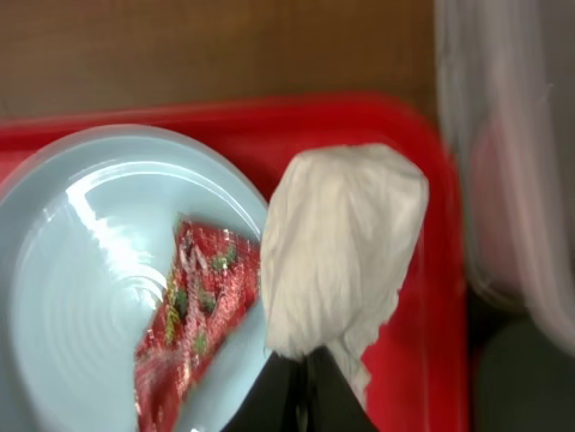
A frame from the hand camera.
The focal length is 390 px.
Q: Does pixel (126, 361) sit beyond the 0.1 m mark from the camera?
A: Yes.
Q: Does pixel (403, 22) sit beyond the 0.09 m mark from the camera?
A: Yes.
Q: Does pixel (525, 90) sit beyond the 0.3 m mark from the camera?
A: No.
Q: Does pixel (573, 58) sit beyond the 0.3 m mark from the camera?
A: No.
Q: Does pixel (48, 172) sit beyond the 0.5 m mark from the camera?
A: No.
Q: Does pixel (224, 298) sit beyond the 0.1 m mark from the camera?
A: Yes.
